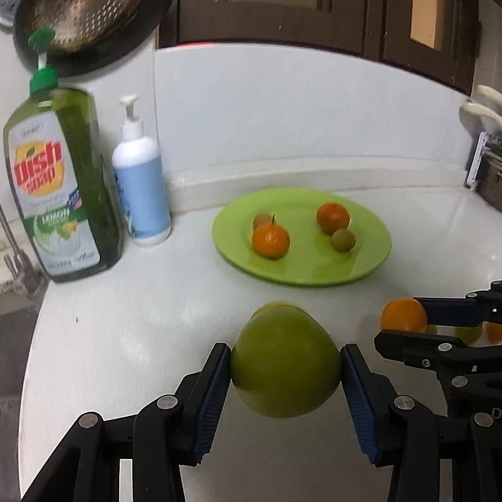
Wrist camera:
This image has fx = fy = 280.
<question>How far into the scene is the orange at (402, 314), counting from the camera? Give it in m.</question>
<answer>About 0.157 m</answer>
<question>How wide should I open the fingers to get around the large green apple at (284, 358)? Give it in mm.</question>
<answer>About 44 mm</answer>
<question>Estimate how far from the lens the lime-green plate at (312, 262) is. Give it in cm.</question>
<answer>About 30.5 cm</answer>
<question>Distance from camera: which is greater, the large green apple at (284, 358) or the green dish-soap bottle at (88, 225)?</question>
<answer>The green dish-soap bottle</answer>
